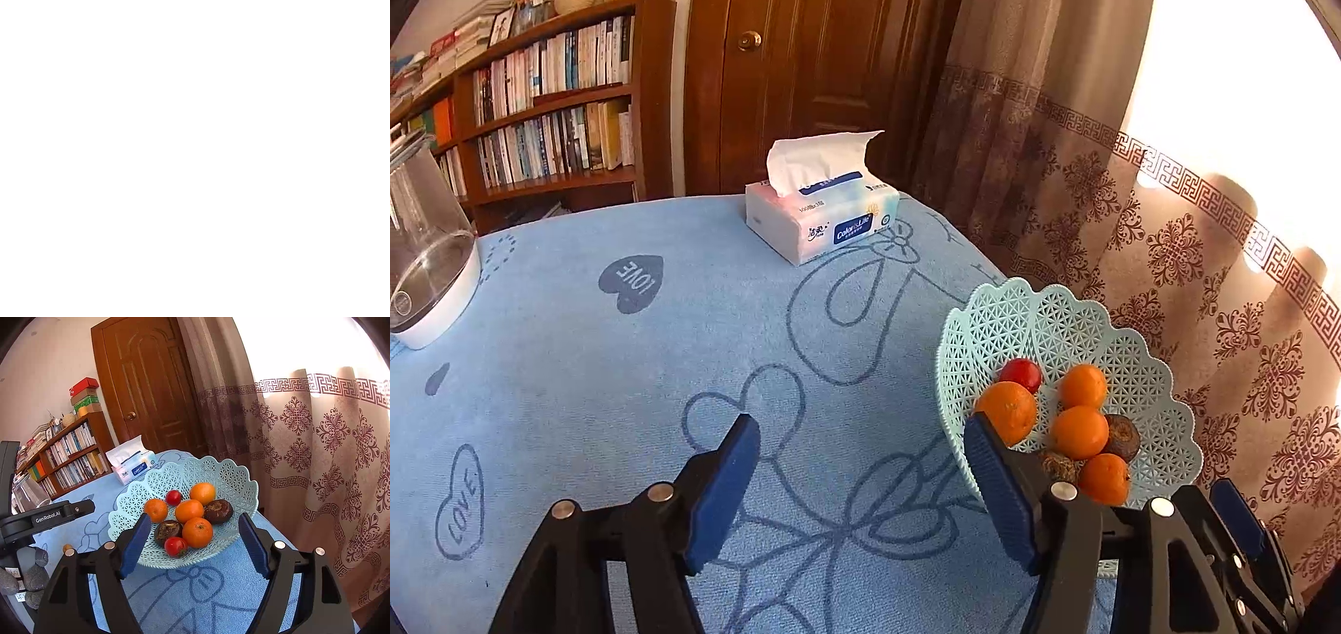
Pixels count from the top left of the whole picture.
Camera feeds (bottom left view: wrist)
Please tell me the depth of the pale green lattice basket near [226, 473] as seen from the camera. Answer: Roughly 9.8 in.
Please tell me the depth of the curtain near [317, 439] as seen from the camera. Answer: Roughly 10.8 in.
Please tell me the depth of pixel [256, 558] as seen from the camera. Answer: Roughly 2.9 in.
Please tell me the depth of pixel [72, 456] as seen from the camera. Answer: Roughly 40.4 in.
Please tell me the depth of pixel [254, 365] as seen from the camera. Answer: Roughly 17.8 in.
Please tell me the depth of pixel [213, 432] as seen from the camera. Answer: Roughly 35.5 in.
